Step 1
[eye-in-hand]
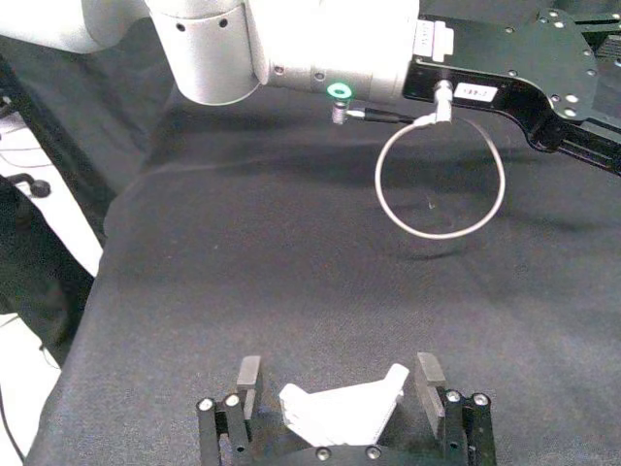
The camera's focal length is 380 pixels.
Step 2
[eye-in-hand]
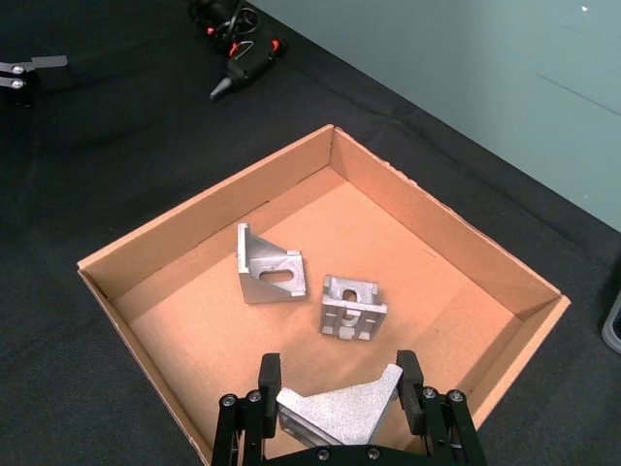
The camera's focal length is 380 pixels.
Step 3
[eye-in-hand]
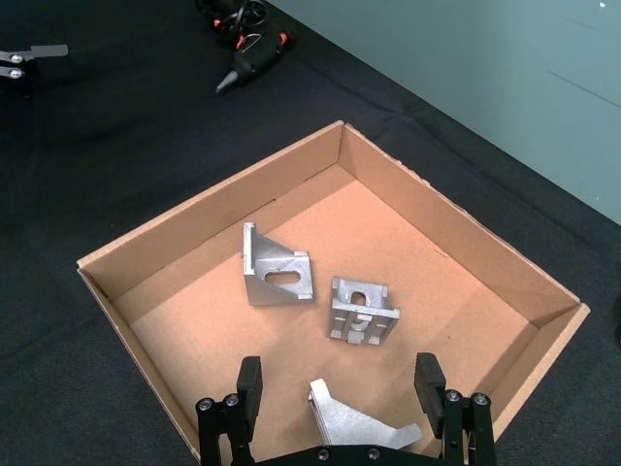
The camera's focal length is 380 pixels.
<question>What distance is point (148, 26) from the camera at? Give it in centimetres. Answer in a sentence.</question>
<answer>The camera sees point (148, 26) at a depth of 41.7 centimetres.</answer>
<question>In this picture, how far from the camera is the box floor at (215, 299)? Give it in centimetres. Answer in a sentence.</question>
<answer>Measured from the camera, the box floor at (215, 299) is 24.0 centimetres away.</answer>
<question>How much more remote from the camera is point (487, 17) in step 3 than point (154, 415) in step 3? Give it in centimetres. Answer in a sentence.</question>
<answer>The depth of point (487, 17) in step 3 minus the depth of point (154, 415) in step 3 comes out to 35.1 centimetres.</answer>
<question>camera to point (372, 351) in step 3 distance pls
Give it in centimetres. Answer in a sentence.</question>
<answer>The camera depth at point (372, 351) in step 3 is 22.9 centimetres.</answer>
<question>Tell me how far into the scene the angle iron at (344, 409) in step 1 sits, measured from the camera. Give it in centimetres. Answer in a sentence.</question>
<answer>The photo places the angle iron at (344, 409) in step 1 at a depth of 15.7 centimetres.</answer>
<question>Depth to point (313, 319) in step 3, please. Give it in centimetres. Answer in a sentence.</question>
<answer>The distance between the camera and point (313, 319) in step 3 comes out to 23.8 centimetres.</answer>
